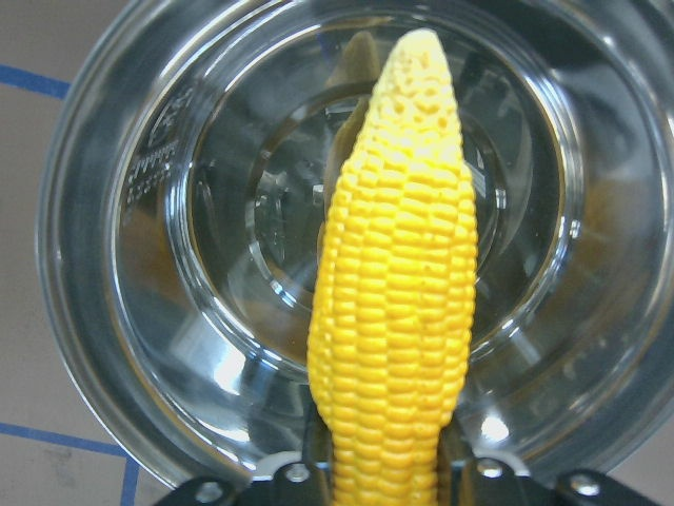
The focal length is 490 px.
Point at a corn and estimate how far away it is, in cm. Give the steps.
Position in the image: (392, 318)
Edges: (320, 260), (474, 278)
Span in pixels = √((474 − 320)² + (278 − 260)²) = 155 px
True span ≈ 4.3 cm
Depth = focal length × true span ÷ span in pixels = 490 × 4.3 ÷ 155 = 13.6 cm
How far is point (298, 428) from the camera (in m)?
0.232
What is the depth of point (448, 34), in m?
0.197
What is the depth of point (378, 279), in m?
0.129
